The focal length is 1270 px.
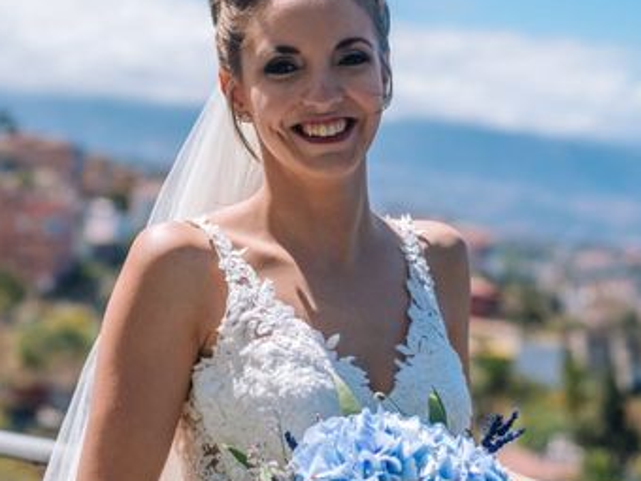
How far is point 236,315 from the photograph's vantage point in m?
1.66

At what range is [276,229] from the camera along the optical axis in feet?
5.89

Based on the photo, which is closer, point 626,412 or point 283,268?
point 283,268

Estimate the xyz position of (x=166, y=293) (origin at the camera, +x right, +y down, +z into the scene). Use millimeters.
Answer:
(-197, 68, 1627)

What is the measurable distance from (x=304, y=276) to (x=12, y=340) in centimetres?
7505

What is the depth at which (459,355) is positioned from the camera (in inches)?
76.4

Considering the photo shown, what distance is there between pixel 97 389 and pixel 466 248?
693 mm

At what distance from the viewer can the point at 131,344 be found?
158 cm

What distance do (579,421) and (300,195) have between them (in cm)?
6522

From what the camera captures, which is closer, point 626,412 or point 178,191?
point 178,191

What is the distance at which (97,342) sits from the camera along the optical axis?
170cm

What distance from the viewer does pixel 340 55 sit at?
169cm

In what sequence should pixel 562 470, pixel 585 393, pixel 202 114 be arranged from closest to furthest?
pixel 202 114 → pixel 562 470 → pixel 585 393

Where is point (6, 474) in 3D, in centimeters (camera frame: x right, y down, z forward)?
(-971, 723, 3898)

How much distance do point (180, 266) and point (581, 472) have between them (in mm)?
54433

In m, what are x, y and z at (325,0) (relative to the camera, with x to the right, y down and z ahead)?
(0.01, -0.32, 1.69)

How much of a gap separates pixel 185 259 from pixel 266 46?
0.30 m

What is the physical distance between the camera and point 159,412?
158 centimetres

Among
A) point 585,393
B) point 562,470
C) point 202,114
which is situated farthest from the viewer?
point 585,393

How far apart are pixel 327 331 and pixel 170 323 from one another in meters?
0.23

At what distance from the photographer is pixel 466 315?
1.99 m

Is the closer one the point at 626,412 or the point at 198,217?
the point at 198,217

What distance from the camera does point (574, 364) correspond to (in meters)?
70.9
